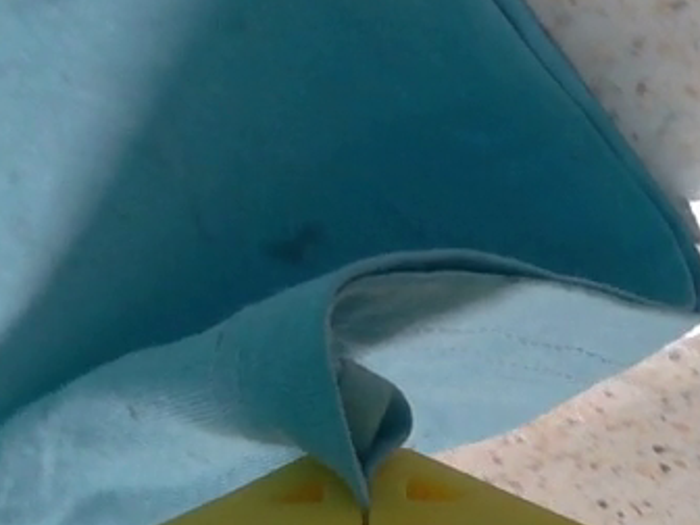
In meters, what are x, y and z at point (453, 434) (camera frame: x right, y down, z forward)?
(0.022, 0.037, 0.179)

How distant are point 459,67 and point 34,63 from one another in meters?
0.08

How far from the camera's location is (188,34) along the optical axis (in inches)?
5.67

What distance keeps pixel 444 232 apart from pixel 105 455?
0.321 feet

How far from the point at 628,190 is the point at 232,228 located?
76mm

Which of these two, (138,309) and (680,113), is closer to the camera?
(680,113)

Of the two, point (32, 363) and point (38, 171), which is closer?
point (38, 171)

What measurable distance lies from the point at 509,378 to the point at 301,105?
67mm

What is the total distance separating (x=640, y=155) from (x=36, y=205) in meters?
0.12

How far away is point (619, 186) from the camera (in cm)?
13.9

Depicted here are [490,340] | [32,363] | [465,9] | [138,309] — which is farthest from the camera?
[32,363]

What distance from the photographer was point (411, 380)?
6.35 inches

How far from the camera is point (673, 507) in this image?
0.18m

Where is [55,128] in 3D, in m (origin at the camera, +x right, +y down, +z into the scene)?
(-0.060, -0.027, 0.163)

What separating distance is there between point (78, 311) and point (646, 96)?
13.2 centimetres

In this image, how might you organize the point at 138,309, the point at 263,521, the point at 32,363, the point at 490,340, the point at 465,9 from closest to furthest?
the point at 263,521
the point at 465,9
the point at 490,340
the point at 138,309
the point at 32,363

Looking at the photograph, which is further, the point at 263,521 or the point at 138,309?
the point at 138,309

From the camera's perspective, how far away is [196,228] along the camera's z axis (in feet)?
0.55

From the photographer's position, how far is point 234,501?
7.9 centimetres

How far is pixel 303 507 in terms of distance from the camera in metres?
0.08

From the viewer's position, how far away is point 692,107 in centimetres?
12.9

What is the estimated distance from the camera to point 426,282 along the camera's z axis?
14.0 centimetres

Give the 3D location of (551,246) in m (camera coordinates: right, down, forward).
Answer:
(0.036, -0.003, 0.148)
